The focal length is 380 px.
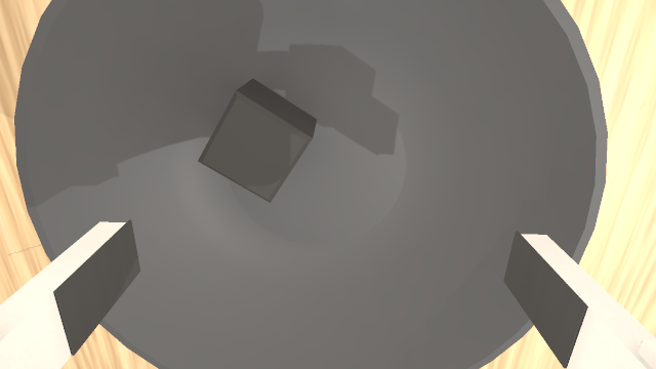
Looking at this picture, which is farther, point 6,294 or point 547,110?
point 6,294

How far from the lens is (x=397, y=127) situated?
0.153 meters

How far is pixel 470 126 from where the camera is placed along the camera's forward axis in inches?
5.54

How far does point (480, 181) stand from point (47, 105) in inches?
5.79

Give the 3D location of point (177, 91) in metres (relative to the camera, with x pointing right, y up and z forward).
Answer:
(-0.055, 0.034, 0.141)

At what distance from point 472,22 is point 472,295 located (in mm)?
101

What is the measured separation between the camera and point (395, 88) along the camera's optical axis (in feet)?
0.478

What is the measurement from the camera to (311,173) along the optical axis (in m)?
0.162

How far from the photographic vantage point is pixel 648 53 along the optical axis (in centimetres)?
14.3

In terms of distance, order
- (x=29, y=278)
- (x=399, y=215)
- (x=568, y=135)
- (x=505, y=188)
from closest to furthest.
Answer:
1. (x=568, y=135)
2. (x=505, y=188)
3. (x=399, y=215)
4. (x=29, y=278)

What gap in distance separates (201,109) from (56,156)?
5.0 cm

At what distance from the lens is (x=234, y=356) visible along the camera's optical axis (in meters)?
0.162

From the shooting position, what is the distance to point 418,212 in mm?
166

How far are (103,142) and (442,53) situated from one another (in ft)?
0.395

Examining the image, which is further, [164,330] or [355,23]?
[164,330]

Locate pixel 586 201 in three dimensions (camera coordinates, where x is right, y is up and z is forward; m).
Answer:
(0.078, -0.005, 0.116)

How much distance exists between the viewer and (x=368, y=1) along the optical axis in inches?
4.81
